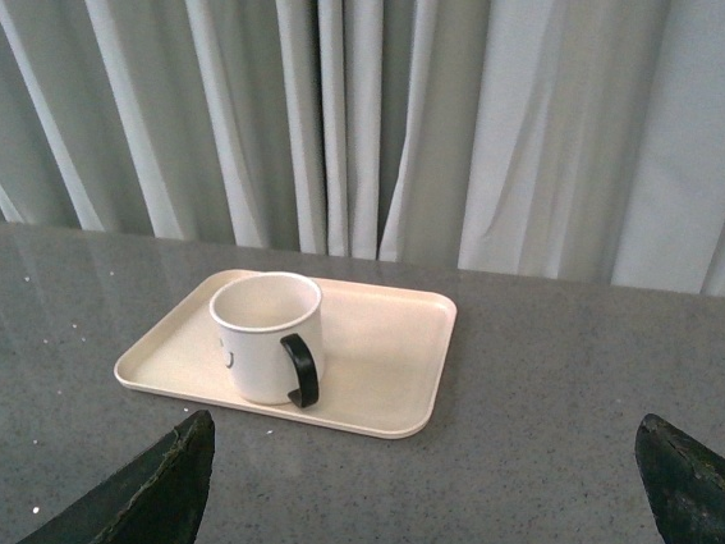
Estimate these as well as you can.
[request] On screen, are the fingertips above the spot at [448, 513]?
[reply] Yes.
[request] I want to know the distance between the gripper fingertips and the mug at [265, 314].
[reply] 39.3 cm.
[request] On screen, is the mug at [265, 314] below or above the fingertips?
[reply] Above.
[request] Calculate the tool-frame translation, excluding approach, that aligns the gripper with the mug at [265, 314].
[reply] 12.0 cm to the left, then 16.9 cm down.
